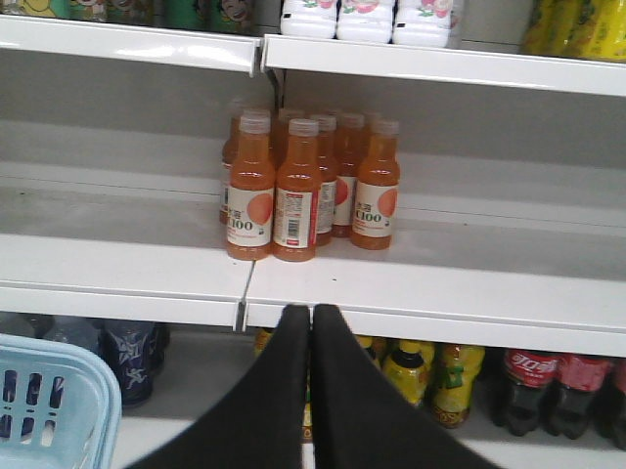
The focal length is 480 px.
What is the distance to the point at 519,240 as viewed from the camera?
848mm

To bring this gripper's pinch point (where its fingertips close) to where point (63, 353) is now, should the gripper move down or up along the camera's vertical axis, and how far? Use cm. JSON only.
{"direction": "down", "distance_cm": 6.9}

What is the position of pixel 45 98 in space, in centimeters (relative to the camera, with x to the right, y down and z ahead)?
(-45.6, -21.1, 84.2)

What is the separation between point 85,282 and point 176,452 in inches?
23.23

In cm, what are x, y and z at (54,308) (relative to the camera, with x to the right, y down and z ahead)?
(-30.1, 10.4, 57.5)

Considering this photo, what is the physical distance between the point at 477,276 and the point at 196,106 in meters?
0.543

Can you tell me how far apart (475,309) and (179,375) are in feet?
1.835

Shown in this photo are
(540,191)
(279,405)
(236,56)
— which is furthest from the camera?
(540,191)

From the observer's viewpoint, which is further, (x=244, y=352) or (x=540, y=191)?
(x=244, y=352)

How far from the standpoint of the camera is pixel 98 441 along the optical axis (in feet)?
1.094

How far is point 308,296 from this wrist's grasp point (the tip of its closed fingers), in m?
0.490

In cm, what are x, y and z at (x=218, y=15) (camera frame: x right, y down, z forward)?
(-13.6, -30.6, 72.4)

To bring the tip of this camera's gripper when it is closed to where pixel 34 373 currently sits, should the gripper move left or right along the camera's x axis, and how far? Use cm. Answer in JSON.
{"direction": "left", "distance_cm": 21.2}

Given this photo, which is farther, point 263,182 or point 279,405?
point 263,182

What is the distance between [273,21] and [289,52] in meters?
0.372

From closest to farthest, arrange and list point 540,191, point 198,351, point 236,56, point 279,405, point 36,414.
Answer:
point 279,405 → point 36,414 → point 236,56 → point 540,191 → point 198,351

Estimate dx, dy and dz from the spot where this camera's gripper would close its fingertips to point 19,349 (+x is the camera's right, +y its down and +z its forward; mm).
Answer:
(-216, 66, 242)

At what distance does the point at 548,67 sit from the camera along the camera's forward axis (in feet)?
1.554

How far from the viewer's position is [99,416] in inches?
13.71

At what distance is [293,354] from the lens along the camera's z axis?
0.297 feet

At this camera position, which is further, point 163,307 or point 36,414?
point 163,307

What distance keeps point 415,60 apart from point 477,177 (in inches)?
18.34

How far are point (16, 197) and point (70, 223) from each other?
156 millimetres

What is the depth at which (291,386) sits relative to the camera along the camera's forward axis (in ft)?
0.263

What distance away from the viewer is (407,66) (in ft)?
1.564

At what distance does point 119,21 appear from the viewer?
0.642m

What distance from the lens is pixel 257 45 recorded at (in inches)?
18.79
